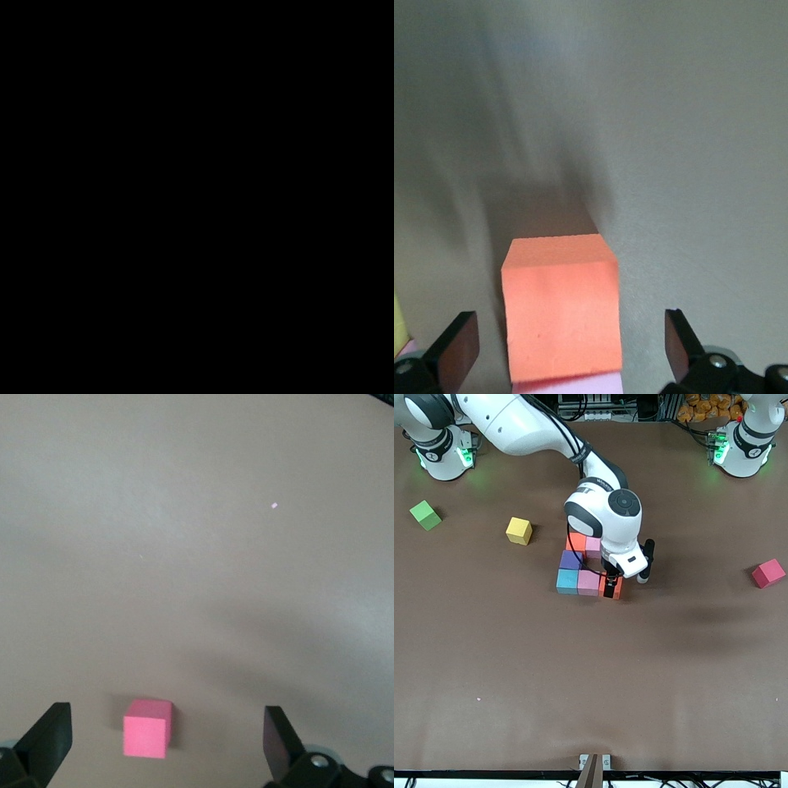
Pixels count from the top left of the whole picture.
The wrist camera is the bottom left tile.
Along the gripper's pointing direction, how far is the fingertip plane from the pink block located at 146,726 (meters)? ~0.28 meters
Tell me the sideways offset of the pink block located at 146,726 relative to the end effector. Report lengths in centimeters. 5 centimeters to the left
